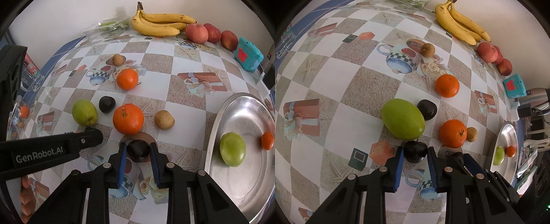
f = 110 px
measured depth of pixel (101, 114) (cm) ... 16.5
pixel (174, 139) depth (from camera) (cm) ... 13.1
depth reading for pixel (89, 143) (cm) ... 11.2
pixel (131, 74)-pixel (145, 67) closer to camera ... pixel (131, 74)
pixel (120, 82) range from camera (cm) ... 15.7
